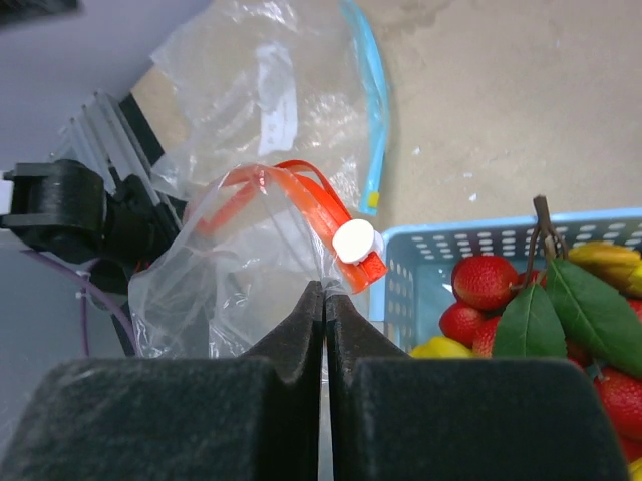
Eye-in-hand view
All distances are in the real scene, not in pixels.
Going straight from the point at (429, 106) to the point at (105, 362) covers 39.2 centimetres.
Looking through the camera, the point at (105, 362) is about 3.5 centimetres away.
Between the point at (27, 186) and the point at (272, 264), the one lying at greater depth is the point at (27, 186).
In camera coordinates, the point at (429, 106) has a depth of 37.9 centimetres.
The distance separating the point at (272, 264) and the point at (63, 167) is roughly 30.9 centimetres.
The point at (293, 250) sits 16.0 centimetres from the camera.
